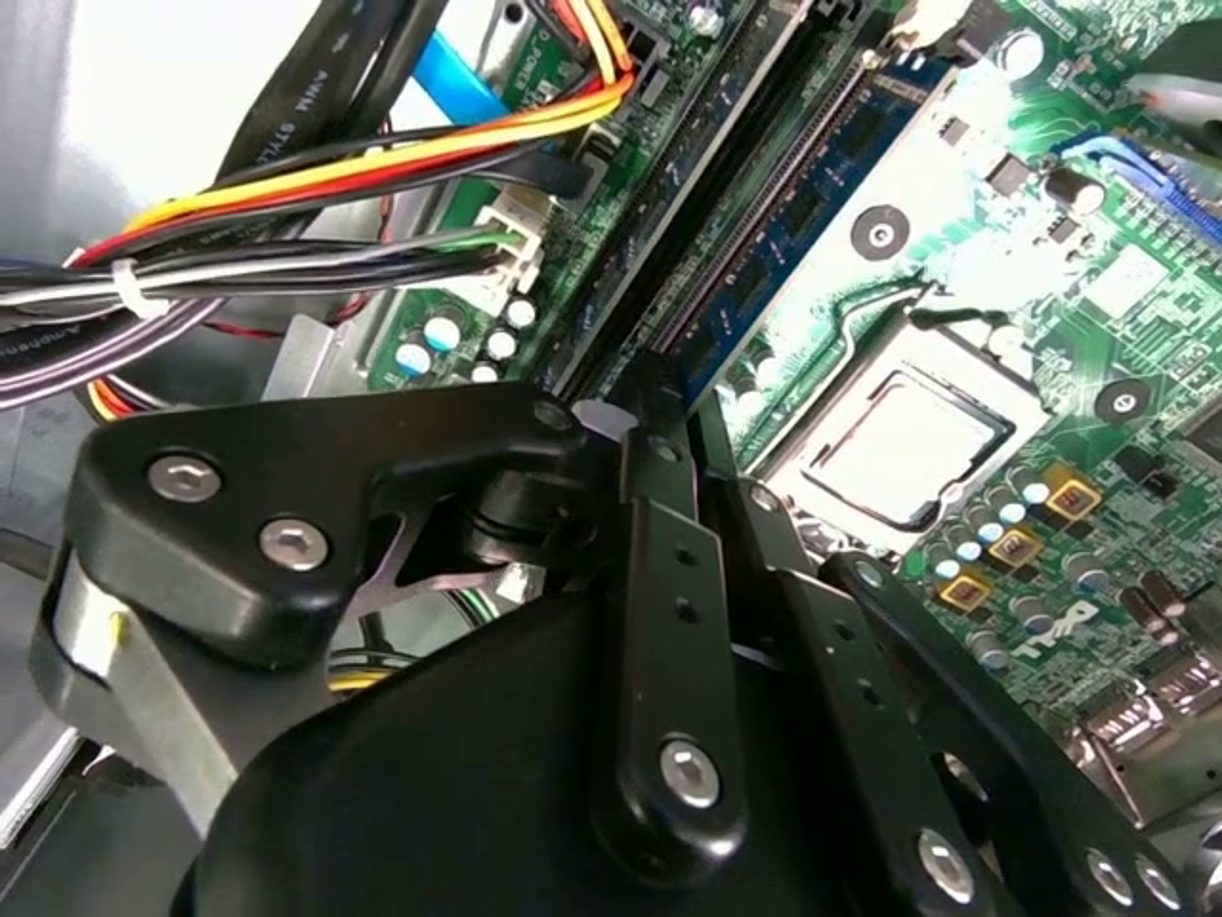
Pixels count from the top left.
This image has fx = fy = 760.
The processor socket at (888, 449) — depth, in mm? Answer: Depth: 180mm.
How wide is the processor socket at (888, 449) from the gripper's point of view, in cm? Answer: Somewhere near 5.4cm.
